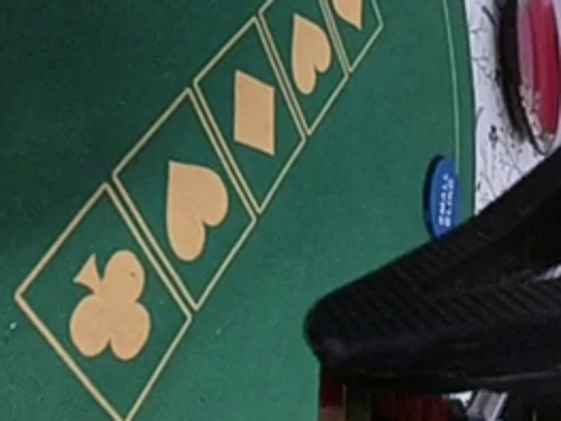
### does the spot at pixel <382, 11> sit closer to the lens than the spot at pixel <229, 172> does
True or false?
false

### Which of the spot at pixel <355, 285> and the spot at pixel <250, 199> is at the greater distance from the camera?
spot at pixel <250, 199>

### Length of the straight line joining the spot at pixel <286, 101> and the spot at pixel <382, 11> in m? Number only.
0.098

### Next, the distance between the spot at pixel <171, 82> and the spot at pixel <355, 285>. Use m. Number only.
0.140

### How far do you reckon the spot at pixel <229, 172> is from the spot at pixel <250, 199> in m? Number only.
0.015

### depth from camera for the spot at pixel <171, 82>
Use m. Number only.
0.217

